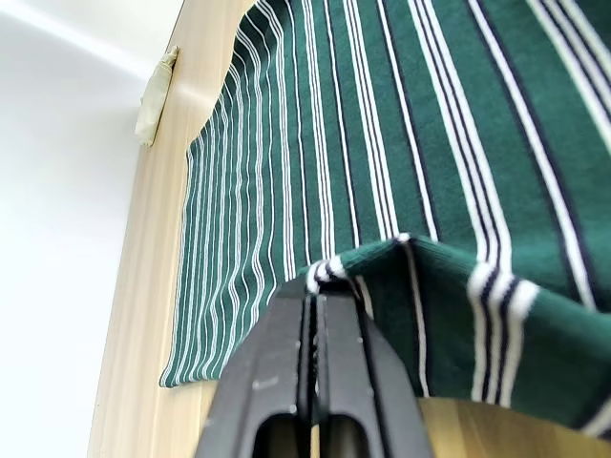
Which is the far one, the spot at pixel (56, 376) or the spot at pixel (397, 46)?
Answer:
the spot at pixel (56, 376)
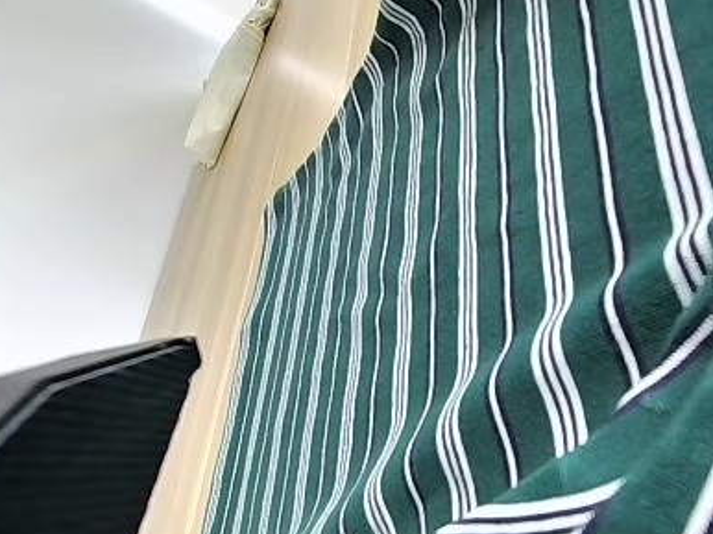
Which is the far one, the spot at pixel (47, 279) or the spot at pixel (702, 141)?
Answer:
the spot at pixel (47, 279)
